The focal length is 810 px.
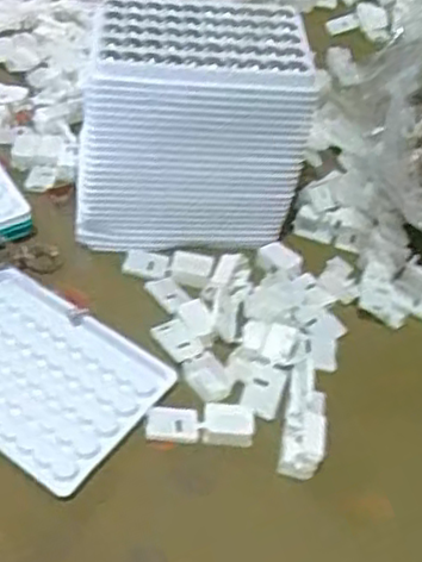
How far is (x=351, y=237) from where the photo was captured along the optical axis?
0.541 m

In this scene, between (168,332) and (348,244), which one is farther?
(348,244)

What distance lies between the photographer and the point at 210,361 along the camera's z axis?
0.450 metres

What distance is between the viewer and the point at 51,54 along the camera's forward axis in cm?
67.0

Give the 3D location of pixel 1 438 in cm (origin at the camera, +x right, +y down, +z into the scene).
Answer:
(-10.4, 7.9, 40.3)

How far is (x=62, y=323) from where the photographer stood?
0.457m

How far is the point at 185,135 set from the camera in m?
0.472

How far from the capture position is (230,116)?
464 mm

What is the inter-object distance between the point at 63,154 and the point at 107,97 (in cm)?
11.7

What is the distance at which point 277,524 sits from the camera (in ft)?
1.302

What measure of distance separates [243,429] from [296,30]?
0.240m

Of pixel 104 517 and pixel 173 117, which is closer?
pixel 104 517

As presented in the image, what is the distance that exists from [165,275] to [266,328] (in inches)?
3.07

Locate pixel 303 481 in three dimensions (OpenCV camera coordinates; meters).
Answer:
(0.045, 0.099, 0.411)

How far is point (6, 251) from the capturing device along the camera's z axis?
0.489 m

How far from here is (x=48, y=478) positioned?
39.2cm

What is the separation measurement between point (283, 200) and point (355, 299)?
75 millimetres

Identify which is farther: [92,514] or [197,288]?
[197,288]

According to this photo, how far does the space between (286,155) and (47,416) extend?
0.676 ft

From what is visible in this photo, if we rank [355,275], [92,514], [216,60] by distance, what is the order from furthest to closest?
[355,275], [216,60], [92,514]

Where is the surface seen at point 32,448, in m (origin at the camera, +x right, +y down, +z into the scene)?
(-0.088, 0.083, 0.401)

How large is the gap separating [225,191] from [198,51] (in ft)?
0.286

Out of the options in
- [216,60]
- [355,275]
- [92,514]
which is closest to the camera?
[92,514]
